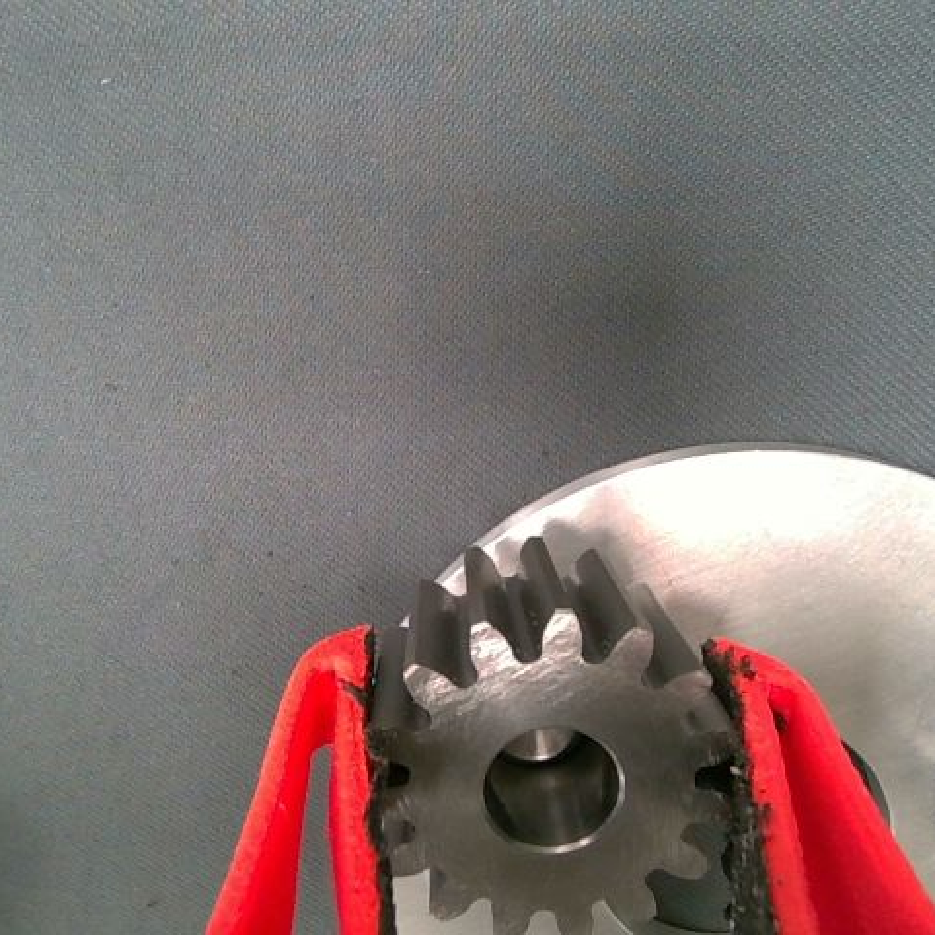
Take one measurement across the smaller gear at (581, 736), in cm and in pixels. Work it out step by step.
Real span ≈ 3.8 cm
Opposite edges: (373, 736), (733, 736)
Apparent span = 733 − 373 = 360 px
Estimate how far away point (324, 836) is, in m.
0.14
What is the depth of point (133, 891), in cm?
14.7
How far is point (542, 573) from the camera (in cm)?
8.8
